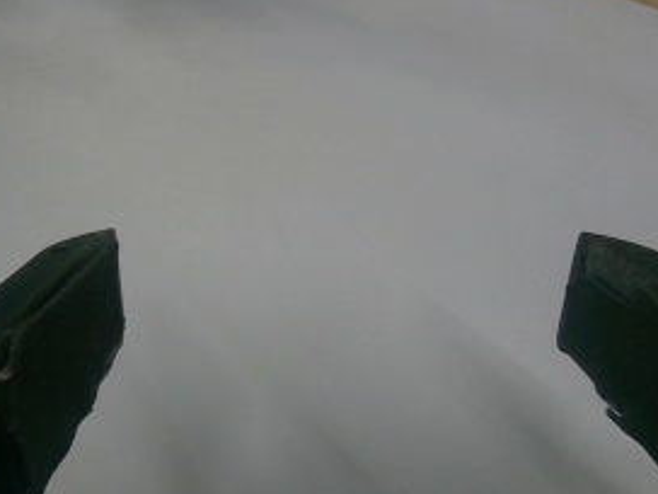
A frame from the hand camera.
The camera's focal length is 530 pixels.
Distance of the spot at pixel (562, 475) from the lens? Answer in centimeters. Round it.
Around 14 cm.

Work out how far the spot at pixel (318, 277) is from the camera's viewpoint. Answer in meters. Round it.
Around 0.18 m.

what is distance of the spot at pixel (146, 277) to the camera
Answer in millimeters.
Around 174 mm.

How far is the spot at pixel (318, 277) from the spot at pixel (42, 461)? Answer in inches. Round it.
Around 5 in.

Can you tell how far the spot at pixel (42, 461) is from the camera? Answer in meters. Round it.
Around 0.06 m.

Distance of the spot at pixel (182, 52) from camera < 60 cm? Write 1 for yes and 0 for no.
1

